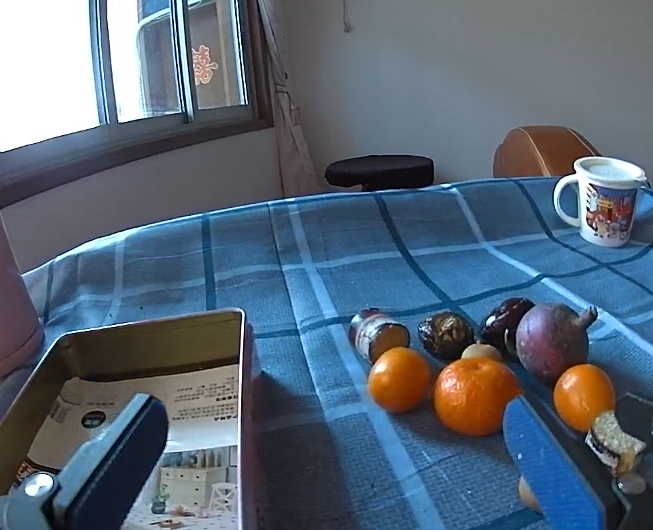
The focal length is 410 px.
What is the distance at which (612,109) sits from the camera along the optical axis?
6.356ft

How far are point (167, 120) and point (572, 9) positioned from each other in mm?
2378

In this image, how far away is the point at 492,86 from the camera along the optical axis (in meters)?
2.16

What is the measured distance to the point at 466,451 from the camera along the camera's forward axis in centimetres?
18.8

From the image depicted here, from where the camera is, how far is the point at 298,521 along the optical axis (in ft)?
0.53

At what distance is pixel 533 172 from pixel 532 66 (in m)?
1.21

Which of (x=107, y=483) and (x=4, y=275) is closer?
(x=107, y=483)

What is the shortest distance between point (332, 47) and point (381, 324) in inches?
100.36

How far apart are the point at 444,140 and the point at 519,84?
24.17 inches

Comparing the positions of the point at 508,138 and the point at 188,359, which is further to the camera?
the point at 508,138

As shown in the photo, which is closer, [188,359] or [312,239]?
[188,359]

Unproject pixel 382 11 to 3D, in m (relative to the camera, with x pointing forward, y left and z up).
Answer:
(2.178, -0.339, 1.590)

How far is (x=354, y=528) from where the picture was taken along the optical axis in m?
0.15

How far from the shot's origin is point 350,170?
211.7cm

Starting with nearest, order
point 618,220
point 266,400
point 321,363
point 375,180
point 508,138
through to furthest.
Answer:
point 266,400 < point 321,363 < point 618,220 < point 508,138 < point 375,180

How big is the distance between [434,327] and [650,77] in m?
2.75

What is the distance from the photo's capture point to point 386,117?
2443 millimetres

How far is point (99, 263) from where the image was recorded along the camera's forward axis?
0.41 metres

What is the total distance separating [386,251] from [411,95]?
2224 mm

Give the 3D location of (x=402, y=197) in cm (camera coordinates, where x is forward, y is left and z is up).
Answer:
(48.9, -9.2, 8.3)

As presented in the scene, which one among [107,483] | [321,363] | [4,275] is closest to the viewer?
[107,483]

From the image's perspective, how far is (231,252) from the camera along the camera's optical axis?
42.6 centimetres

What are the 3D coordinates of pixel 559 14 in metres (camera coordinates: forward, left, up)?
(1.826, -1.395, 1.537)
